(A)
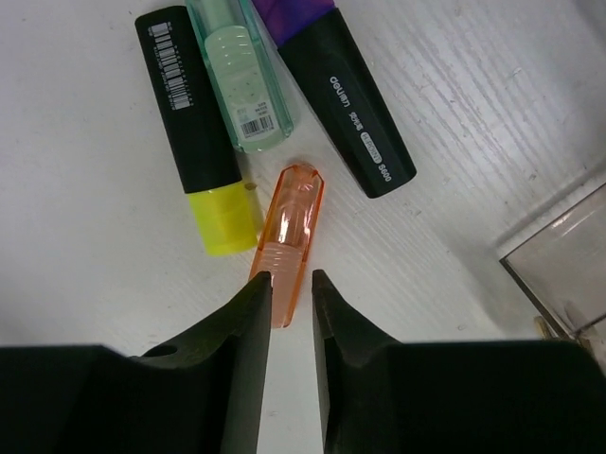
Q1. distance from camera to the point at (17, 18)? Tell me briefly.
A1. 0.162 meters from the camera.

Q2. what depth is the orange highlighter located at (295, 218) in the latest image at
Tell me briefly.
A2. It's roughly 0.172 meters from the lens.

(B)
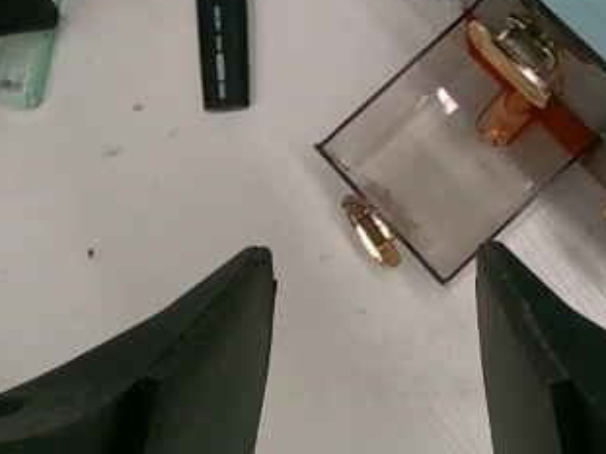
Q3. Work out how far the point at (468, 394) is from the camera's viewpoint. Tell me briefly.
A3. I'd estimate 0.366 meters.

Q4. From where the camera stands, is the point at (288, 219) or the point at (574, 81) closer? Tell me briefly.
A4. The point at (574, 81).

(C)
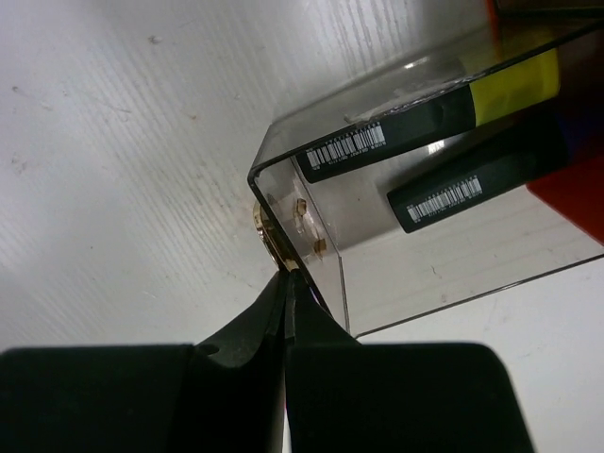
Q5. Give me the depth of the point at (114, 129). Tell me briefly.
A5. I'd estimate 0.165 meters.

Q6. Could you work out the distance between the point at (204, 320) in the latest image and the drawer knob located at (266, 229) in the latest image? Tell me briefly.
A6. I'd say 0.112 meters.

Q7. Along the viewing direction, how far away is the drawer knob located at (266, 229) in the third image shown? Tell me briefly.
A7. About 0.136 meters from the camera.

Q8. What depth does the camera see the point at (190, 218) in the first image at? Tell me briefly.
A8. Close to 0.189 meters.

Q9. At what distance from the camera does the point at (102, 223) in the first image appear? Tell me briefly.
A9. 0.196 meters or so.

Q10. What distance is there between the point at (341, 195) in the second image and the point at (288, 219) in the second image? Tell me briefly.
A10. I get 0.029 meters.

